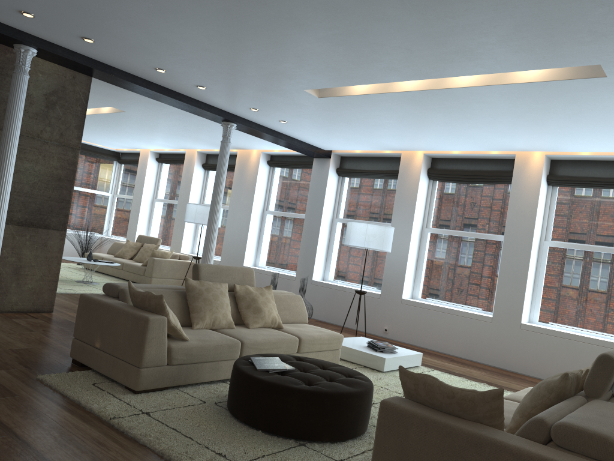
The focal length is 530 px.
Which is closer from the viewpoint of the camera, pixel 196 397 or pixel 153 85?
pixel 196 397

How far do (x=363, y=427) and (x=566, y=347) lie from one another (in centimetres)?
434

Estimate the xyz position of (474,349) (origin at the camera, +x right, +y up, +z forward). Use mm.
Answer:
(2391, -1690, 7588)

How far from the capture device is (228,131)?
789cm

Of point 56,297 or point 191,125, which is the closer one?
point 56,297

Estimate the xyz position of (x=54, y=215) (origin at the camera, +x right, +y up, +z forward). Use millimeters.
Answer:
(-3001, 174, 6313)

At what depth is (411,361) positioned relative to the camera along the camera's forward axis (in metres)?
6.32

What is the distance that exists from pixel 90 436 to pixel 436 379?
200 centimetres

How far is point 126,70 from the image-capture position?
20.7ft

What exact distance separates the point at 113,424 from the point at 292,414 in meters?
1.11

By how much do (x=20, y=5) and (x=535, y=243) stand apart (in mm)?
6644

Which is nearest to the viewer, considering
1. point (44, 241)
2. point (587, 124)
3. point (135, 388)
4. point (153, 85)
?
point (135, 388)

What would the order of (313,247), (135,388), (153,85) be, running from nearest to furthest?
(135,388)
(153,85)
(313,247)

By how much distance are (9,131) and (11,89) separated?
0.45m

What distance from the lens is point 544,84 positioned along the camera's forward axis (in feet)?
15.4

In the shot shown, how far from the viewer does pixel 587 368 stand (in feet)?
11.8

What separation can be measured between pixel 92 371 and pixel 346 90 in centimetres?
386

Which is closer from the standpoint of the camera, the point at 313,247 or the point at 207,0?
the point at 207,0

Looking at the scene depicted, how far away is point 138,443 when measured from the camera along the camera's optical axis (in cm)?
307

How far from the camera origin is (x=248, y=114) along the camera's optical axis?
7600 mm

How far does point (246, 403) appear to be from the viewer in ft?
11.7

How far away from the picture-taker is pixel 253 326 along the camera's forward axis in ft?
17.0

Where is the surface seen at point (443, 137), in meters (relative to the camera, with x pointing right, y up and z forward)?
(1.85, 1.26, 7.20)
